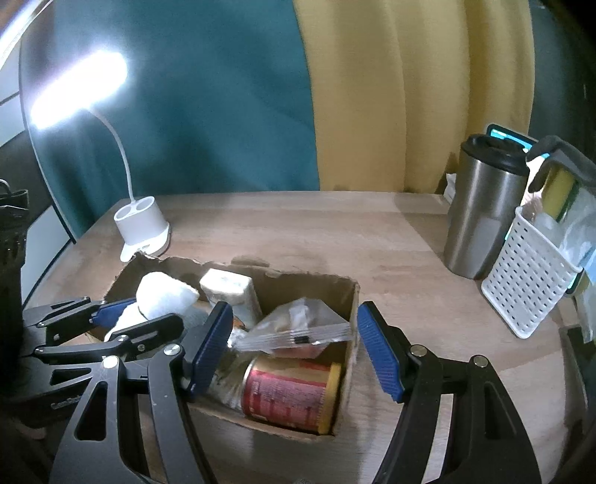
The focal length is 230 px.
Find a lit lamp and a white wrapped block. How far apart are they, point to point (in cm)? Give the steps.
Lit lamp: pixel (142, 226), depth: about 33.8 cm
White wrapped block: pixel (231, 290), depth: about 18.5 cm
Offset in the image plane: about 22.8 cm
Depth offset = 33.8 - 18.5 = 15.3 cm
Straight-line distance = sqrt(offset in the image plane^2 + depth offset^2) = sqrt(22.8^2 + 15.3^2) = 27.5 cm
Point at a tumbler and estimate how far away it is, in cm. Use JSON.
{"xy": [481, 219], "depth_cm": 18.5}
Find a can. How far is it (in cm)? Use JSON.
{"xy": [290, 394], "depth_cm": 12.3}
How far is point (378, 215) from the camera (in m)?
0.362
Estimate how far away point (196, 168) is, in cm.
45.0
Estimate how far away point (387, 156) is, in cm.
35.8
